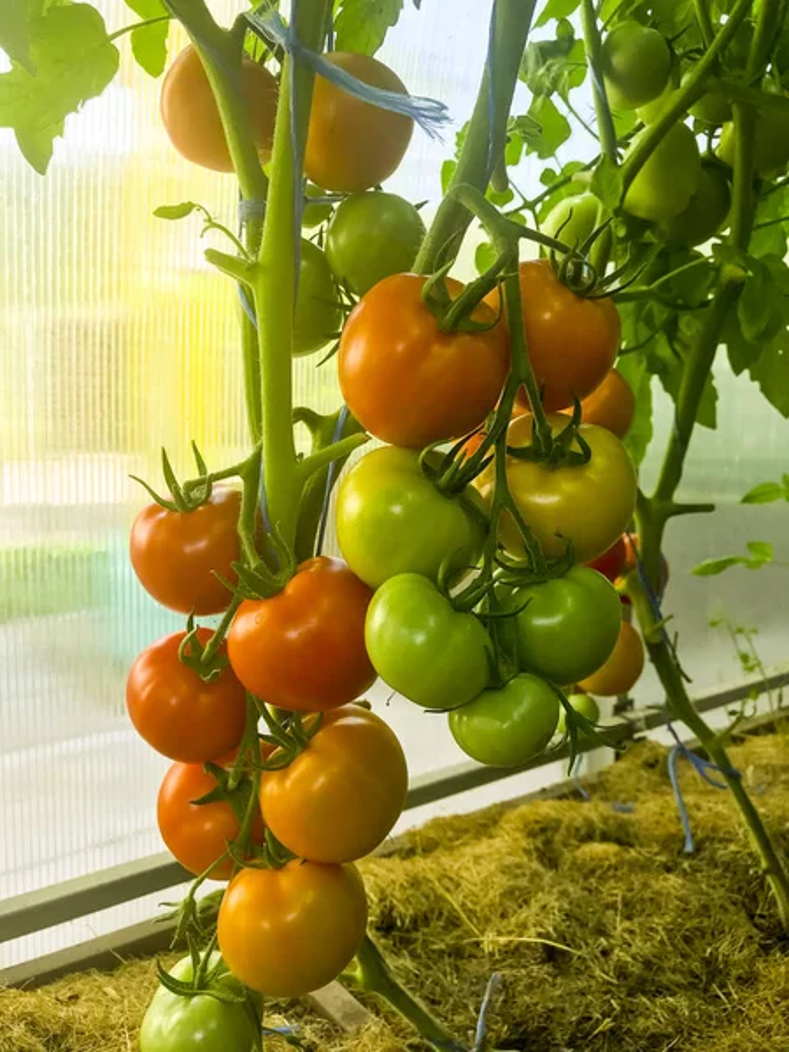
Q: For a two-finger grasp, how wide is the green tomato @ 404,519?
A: Approx. 6.4cm
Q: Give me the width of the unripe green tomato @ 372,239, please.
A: Approx. 5.0cm
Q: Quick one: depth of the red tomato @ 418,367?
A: Approx. 59.0cm
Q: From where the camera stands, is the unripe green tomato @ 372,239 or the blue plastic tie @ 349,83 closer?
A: The blue plastic tie
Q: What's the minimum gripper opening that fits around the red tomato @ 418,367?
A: Approx. 6.9cm
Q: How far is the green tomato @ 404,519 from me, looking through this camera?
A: Approx. 60.0cm
